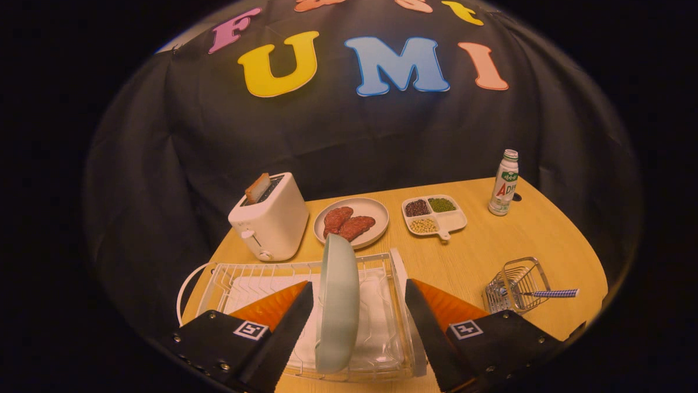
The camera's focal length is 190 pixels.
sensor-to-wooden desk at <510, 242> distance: 304 mm
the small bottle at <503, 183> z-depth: 346 mm
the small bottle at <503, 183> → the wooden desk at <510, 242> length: 163 mm
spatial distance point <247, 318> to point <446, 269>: 347 mm
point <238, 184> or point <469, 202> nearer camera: point <469, 202>
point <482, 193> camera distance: 492 mm
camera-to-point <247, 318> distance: 73 mm
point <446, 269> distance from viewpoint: 306 mm
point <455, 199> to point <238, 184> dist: 828 mm
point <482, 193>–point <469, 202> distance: 80 mm
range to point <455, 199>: 504 mm
